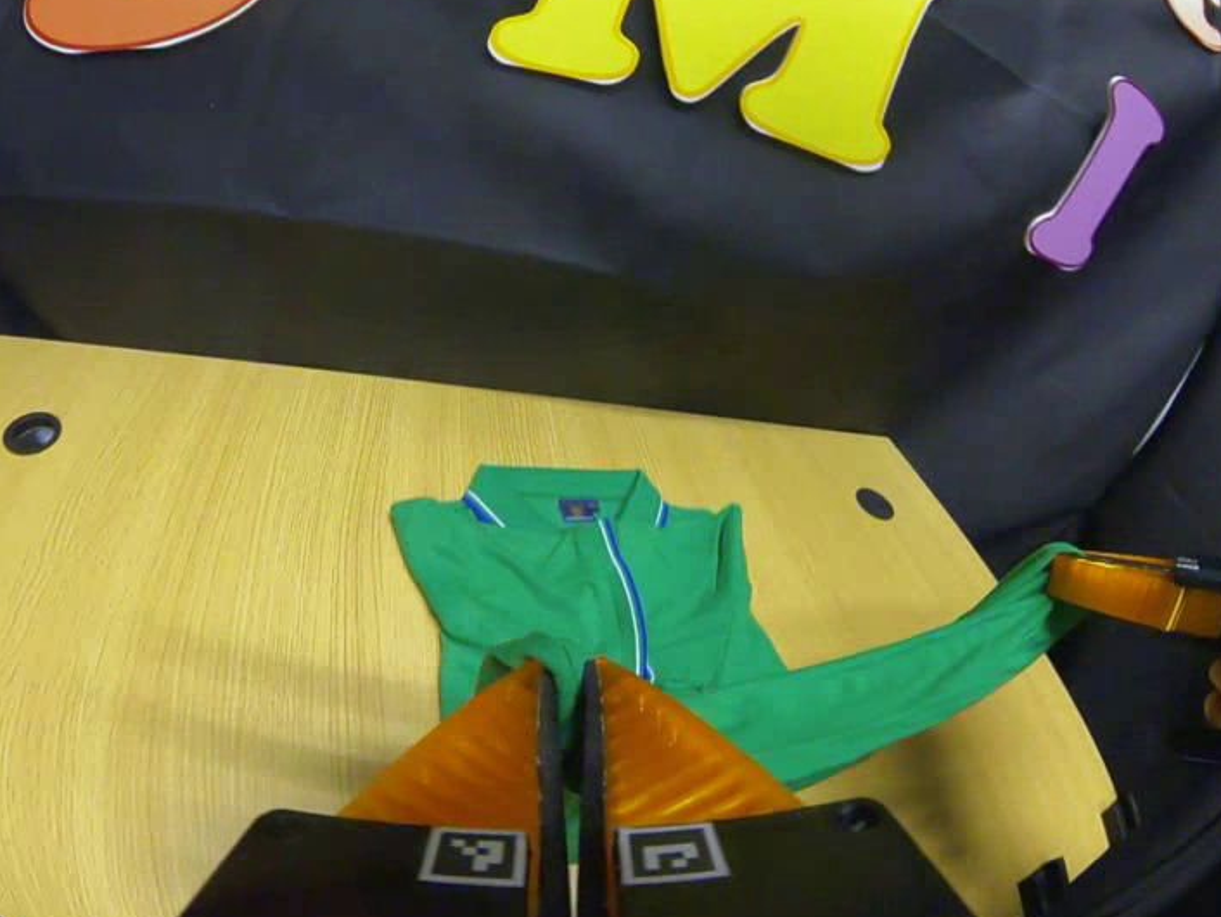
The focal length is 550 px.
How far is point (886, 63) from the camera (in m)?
0.303
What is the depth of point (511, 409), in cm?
52.3
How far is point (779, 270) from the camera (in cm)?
44.6
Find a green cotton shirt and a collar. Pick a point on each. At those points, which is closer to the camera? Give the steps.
Green cotton shirt: at (568, 571), depth: about 37.7 cm
Collar: at (514, 497), depth: about 43.5 cm
Depths: 37.7 < 43.5
Closer to the camera: green cotton shirt
